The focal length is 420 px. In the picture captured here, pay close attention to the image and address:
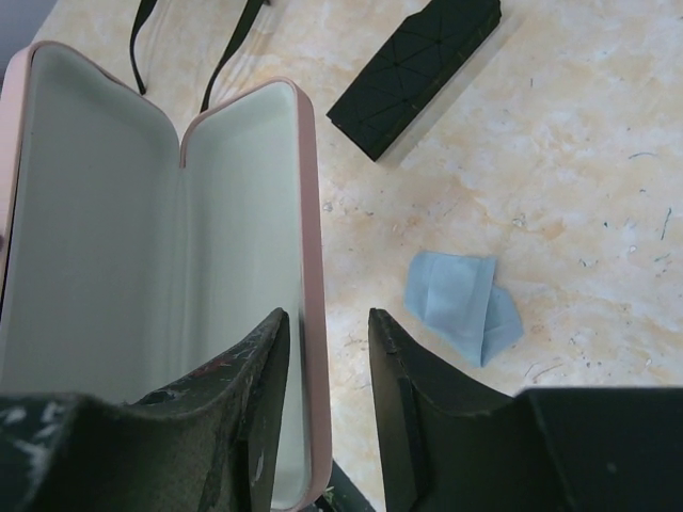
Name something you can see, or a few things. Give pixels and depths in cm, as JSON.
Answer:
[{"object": "black faceted oblong case", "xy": [416, 69], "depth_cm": 34.8}, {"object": "folded blue cloth", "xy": [459, 304], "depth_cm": 35.0}]

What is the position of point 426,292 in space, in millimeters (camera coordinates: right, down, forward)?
(74, 29, 363)

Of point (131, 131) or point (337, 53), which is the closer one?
point (131, 131)

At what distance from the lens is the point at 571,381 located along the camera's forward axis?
1.052ft

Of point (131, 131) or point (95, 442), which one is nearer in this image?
point (95, 442)

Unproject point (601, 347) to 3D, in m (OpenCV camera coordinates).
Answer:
(0.198, 0.067, 0.316)

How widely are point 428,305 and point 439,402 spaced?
298 mm

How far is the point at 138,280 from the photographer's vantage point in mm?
175

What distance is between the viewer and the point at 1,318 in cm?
12.5

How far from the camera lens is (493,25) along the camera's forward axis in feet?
1.152

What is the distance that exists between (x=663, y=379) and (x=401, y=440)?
12.70 inches

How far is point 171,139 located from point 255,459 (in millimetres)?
163

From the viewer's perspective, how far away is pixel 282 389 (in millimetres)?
120

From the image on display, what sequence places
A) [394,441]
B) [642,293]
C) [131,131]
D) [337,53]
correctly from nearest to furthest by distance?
[394,441]
[131,131]
[642,293]
[337,53]

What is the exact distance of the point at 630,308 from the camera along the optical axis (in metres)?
0.311

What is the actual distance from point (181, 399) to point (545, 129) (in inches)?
14.10

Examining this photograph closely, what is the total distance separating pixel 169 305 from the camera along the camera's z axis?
18.2cm

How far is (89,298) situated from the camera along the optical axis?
0.153m
